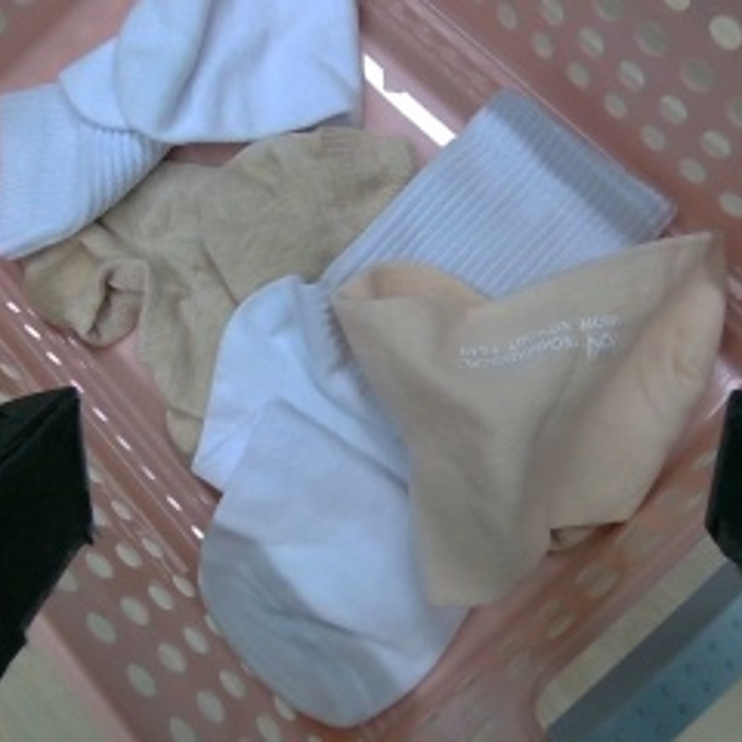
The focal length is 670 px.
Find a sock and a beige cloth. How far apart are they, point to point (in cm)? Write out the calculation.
Sock: at (236, 69), depth: about 22.5 cm
Beige cloth: at (539, 384), depth: about 16.4 cm
Offset across the image: about 13.4 cm
Depth offset = 22.5 - 16.4 = 6.1 cm
Distance = sqrt(offset across the image^2 + depth offset^2) = sqrt(13.4^2 + 6.1^2) = 14.7 cm
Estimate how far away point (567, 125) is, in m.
0.216
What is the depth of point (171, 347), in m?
0.212
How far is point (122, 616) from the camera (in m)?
0.163
